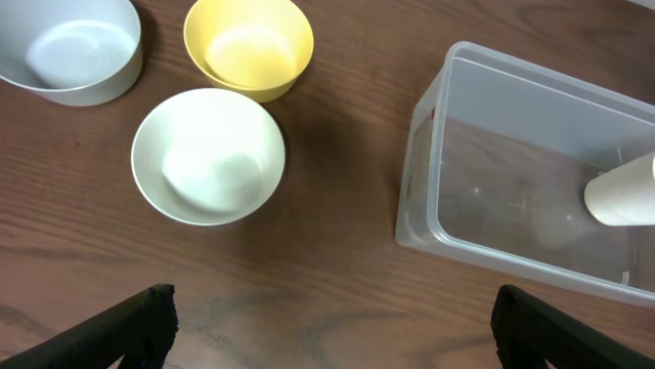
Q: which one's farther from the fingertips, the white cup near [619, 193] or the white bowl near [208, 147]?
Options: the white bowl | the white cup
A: the white cup
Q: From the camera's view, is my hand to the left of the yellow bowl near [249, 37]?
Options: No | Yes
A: No
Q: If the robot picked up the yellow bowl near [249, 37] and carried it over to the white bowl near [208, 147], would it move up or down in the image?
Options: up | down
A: down
